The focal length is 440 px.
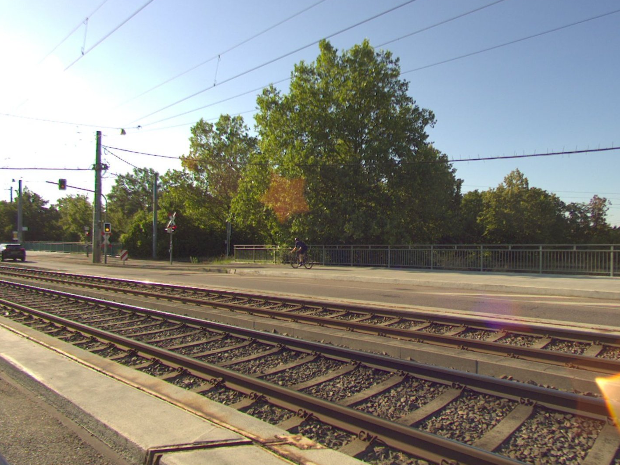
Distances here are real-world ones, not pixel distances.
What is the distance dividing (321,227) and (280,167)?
5.77 m

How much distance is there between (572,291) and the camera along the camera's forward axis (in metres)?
13.2

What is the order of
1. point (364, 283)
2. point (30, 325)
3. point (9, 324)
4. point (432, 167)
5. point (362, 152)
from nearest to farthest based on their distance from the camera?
point (9, 324) → point (30, 325) → point (364, 283) → point (432, 167) → point (362, 152)

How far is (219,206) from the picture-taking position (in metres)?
44.8

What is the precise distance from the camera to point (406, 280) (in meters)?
18.4

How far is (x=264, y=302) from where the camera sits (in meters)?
11.2

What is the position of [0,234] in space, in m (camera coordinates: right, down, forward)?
(-51.16, 0.28, 75.53)

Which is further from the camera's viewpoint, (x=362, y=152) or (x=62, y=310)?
(x=362, y=152)

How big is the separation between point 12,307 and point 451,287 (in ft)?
44.9

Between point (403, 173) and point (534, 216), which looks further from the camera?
point (534, 216)

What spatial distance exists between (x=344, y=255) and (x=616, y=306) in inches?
641

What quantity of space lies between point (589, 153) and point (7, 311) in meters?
18.6

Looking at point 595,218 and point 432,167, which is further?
point 595,218

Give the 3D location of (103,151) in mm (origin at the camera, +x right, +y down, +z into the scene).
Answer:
(-16741, -6432, 36639)

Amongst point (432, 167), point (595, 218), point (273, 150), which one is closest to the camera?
point (432, 167)

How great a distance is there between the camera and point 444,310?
10.8 metres

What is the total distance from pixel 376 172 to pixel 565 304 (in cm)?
1451

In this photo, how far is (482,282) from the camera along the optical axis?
54.0 ft

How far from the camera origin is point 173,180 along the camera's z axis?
46.5 meters

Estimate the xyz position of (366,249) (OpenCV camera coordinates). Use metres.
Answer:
(3.30, 0.96, 25.20)

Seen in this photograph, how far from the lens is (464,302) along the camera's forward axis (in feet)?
41.0

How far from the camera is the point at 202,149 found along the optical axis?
44.8 meters

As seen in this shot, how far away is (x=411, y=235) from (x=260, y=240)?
2284cm
